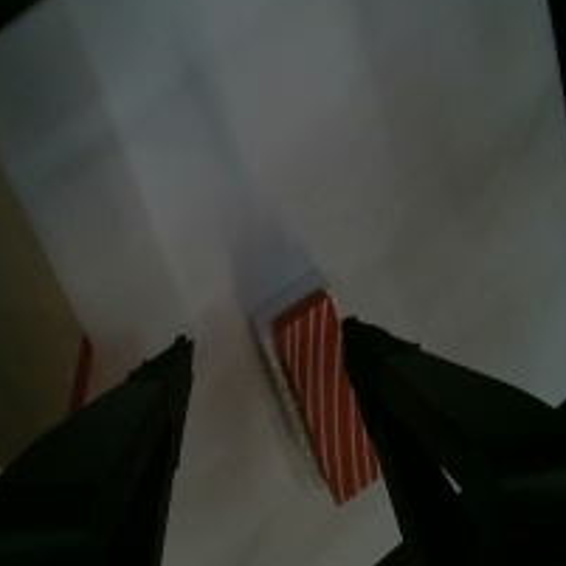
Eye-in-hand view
Query: The surface at (29, 74) — depth?
Result: 0.162 m.
Query: Camera-to-surface at (387, 85) range?
Result: 0.201 m.
Query: What's the depth to the surface at (522, 204)?
Result: 0.235 m.
Query: Distance to the surface at (43, 130) exceeds distance to the surface at (527, 485) by how much?
Result: 0.094 m.
Query: Say whether the surface at (130, 347) is located less than 0.3 m from the camera that shot this.
Result: Yes.
Query: how far away is the surface at (175, 68) from the camera in this shot
Result: 0.175 m.
Query: Report the point-to-point distance between the surface at (130, 347) and the surface at (527, 485).
Result: 0.165 m.
